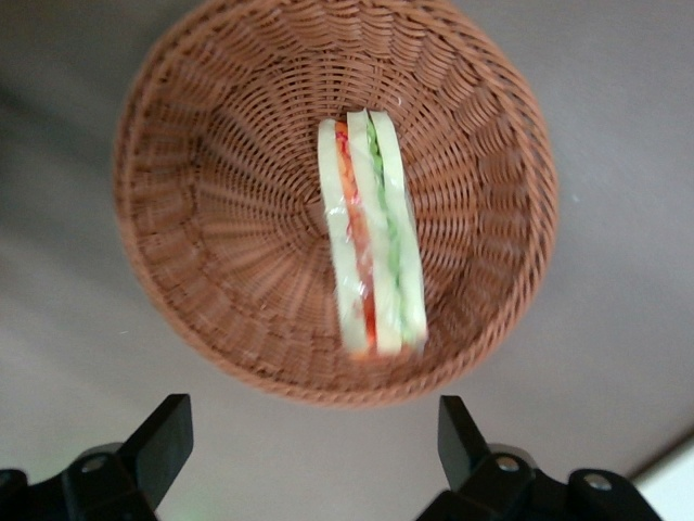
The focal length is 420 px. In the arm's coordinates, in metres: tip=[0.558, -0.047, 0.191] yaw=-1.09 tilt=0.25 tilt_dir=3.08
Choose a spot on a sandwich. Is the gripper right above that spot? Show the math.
Sandwich: pixel (370, 238)
Where the gripper would land: (341, 321)
Offset right in the image ≈ 0.013 m
Offset up in the image ≈ 0.036 m
Image right, in the arm's axes = (cos(yaw), sin(yaw)) = (cos(-1.09), sin(-1.09)) = (0.462, -0.887)
Image up, in the arm's axes = (-sin(yaw), cos(yaw)) = (0.887, 0.462)
Move = offset right × image right + offset up × image up = 0.013 × (0.462, -0.887) + 0.036 × (0.887, 0.462) = (0.038, 0.005) m
New position = tip + move = (0.558, -0.047) + (0.038, 0.005) = (0.596, -0.042) m
Distance to move = √(0.038² + 0.005²) = 0.038 m
Lined up (within 0.02 m)? 0.038 ≥ 0.02, so no
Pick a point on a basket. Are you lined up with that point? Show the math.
Basket: pixel (184, 152)
Where the gripper would land: (341, 321)
Offset right in the image ≈ -0.128 m
Offset up in the image ≈ 0.075 m
Image right, in the arm's axes = (cos(yaw), sin(yaw)) = (cos(-1.09), sin(-1.09)) = (0.462, -0.887)
Image up, in the arm's axes = (-sin(yaw), cos(yaw)) = (0.887, 0.462)
Move = offset right × image right + offset up × image up = -0.128 × (0.462, -0.887) + 0.075 × (0.887, 0.462) = (0.007, 0.148) m
New position = tip + move = (0.558, -0.047) + (0.007, 0.148) = (0.565, 0.101) m
Distance to move = √(0.007² + 0.148²) = 0.148 m
Lined up (within 0.02 m)? 0.148 ≥ 0.02, so no
